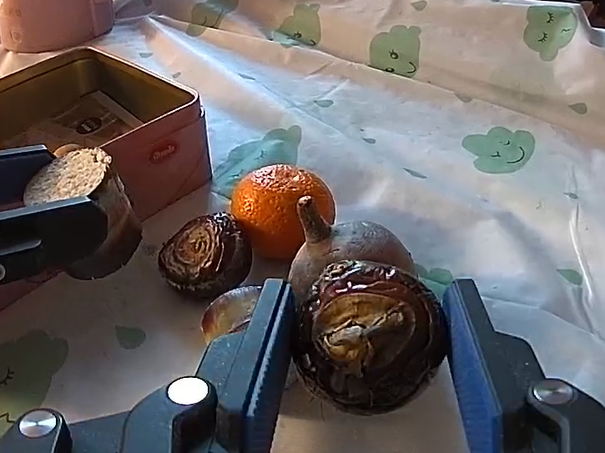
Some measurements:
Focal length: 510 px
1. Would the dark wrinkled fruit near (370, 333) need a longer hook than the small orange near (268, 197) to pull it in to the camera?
no
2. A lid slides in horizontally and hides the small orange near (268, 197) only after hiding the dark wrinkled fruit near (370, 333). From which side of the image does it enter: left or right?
right
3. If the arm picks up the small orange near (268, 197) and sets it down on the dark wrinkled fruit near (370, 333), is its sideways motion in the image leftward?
no
